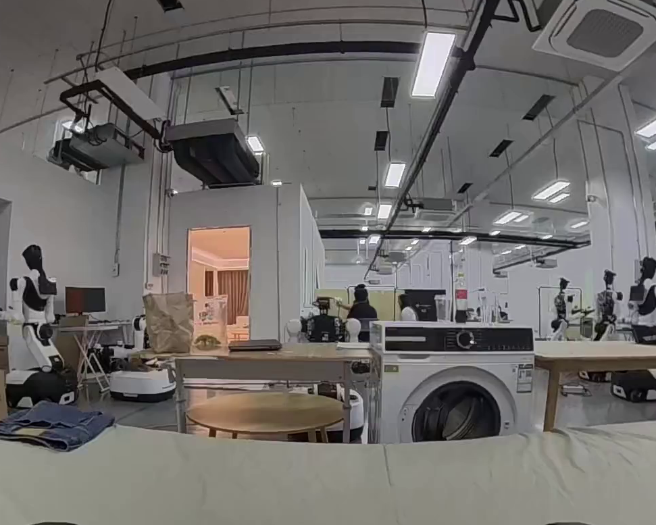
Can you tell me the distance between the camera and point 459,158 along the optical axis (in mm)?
9189

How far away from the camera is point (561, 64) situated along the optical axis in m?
5.543

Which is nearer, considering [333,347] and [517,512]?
[517,512]

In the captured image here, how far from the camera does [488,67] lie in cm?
609.3

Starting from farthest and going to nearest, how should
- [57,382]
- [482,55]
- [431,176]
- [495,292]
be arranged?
1. [431,176]
2. [495,292]
3. [482,55]
4. [57,382]

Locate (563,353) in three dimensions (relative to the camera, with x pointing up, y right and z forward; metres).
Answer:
(-0.325, 0.958, 1.344)

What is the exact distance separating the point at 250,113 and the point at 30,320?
6329 millimetres

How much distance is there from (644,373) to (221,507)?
176.06 inches

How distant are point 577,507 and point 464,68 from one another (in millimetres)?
4519

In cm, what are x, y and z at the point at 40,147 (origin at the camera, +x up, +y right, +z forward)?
(208.7, -450.5, 494.8)

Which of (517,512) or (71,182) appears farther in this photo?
(71,182)

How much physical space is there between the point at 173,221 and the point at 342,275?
3.796 meters

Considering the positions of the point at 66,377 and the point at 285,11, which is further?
the point at 285,11

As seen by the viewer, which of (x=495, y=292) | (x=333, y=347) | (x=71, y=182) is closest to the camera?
(x=333, y=347)

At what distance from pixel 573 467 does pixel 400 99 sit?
788.0cm

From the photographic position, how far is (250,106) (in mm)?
7534

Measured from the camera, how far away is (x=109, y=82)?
351.5 centimetres

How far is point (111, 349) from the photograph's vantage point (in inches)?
137.56

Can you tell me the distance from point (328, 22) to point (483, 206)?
5962 millimetres

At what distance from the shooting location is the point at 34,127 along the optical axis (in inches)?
198.03

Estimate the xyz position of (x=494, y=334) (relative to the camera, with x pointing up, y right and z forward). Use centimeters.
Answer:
(-23.9, 60.2, 129.5)

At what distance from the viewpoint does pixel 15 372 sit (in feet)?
8.857

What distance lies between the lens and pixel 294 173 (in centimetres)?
919.5
